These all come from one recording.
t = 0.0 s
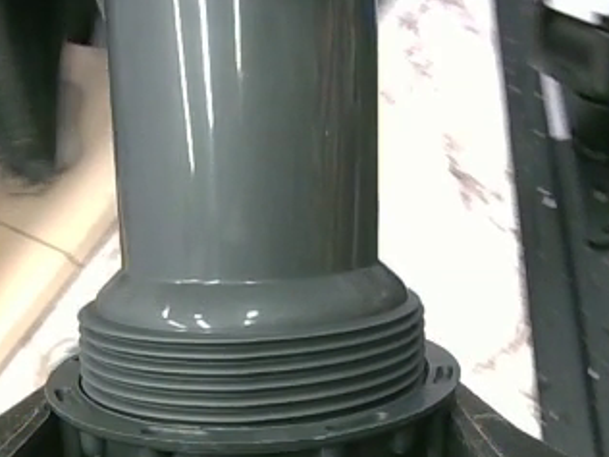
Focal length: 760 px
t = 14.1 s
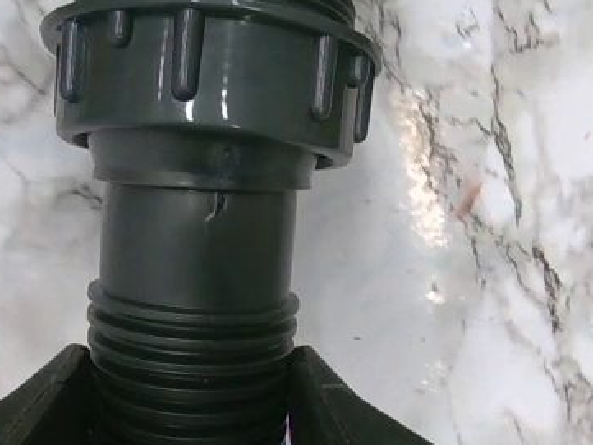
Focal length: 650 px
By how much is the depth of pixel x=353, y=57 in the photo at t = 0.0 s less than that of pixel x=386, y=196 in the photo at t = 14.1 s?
9.4 cm
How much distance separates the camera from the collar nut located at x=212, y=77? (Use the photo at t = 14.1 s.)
about 10.6 cm
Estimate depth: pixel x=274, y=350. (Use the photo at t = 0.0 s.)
about 10.2 cm
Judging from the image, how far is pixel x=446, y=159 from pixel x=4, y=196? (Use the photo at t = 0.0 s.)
about 43.0 cm
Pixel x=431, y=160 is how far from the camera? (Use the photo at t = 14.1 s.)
about 20.3 cm
